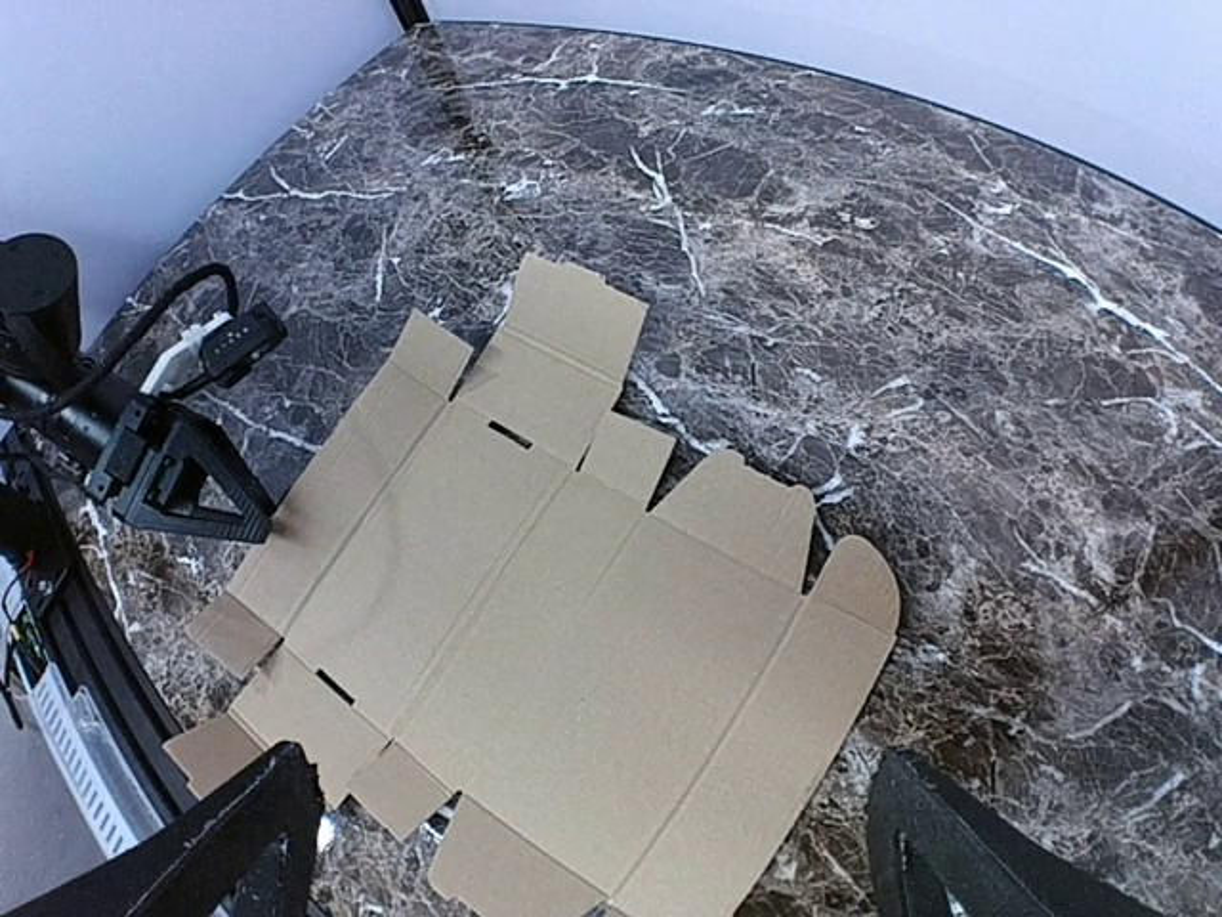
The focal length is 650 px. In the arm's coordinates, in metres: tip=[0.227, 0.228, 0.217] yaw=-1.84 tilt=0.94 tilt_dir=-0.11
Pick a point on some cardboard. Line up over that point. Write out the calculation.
Cardboard: pixel (472, 606)
Spot straight below the gripper: (696, 779)
Error right in the picture: about -0.112 m
Error up in the picture: about 0.089 m
Picture right, in the arm's axes = (cos(yaw), sin(yaw)) = (cos(-1.84), sin(-1.84)) = (-0.266, -0.964)
Picture up, in the arm's axes = (-sin(yaw), cos(yaw)) = (0.964, -0.266)
Move = error right * picture right + error up * picture up = -0.112 * (-0.266, -0.964) + 0.089 * (0.964, -0.266) = (0.116, 0.084) m
New position = tip + move = (0.227, 0.228) + (0.116, 0.084) = (0.343, 0.312) m
Distance to move = sqrt(0.116^2 + 0.084^2) = 0.143 m
Lined up to begin with (within 0.02 m)? 0.143 >= 0.02, so no
